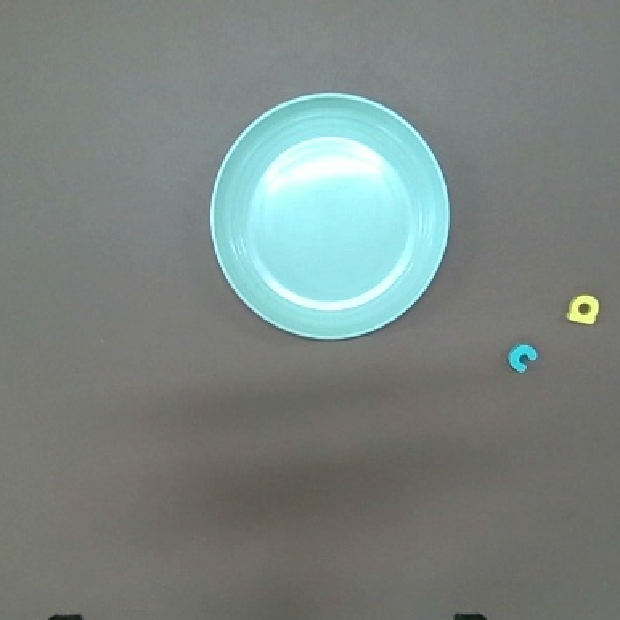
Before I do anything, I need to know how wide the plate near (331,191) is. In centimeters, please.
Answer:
19.5 cm
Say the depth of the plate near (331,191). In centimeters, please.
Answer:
52.5 cm
